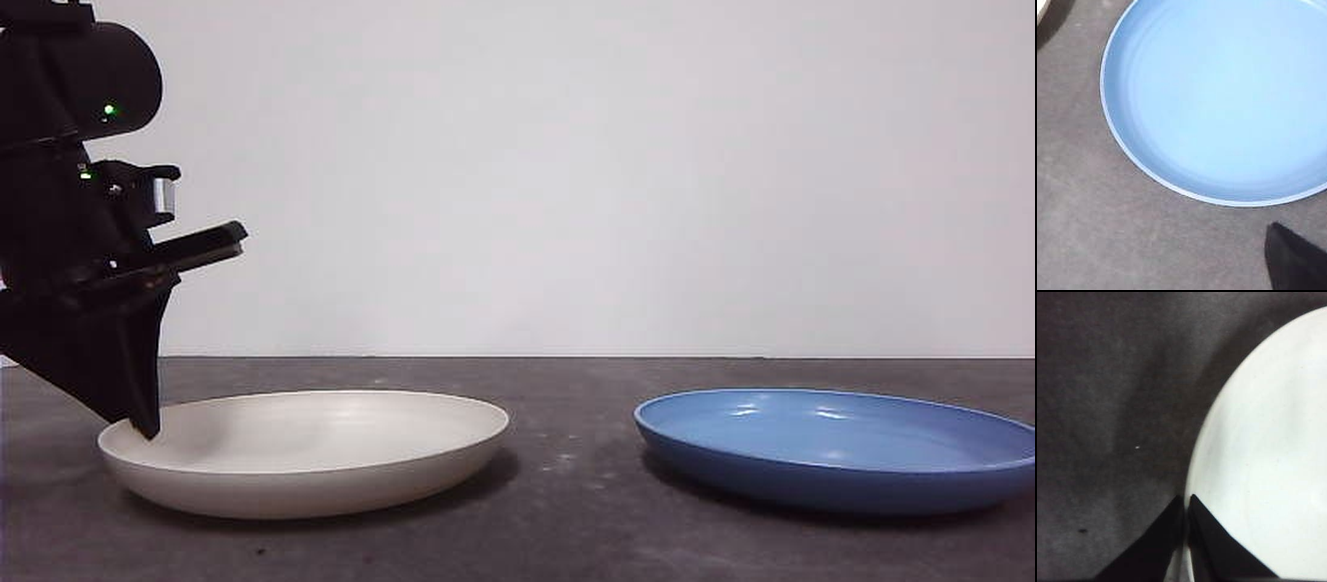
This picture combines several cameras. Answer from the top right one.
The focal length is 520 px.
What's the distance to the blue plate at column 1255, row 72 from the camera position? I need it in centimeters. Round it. Roughly 38 centimeters from the viewpoint.
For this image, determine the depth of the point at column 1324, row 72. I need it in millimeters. Depth: 371 millimeters.
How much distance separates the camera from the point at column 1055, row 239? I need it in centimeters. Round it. It's roughly 36 centimeters from the lens.
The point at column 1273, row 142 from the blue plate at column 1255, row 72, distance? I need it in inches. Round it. Close to 2 inches.
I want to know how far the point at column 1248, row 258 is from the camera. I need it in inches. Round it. Approximately 13 inches.
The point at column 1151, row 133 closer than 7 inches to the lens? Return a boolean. false
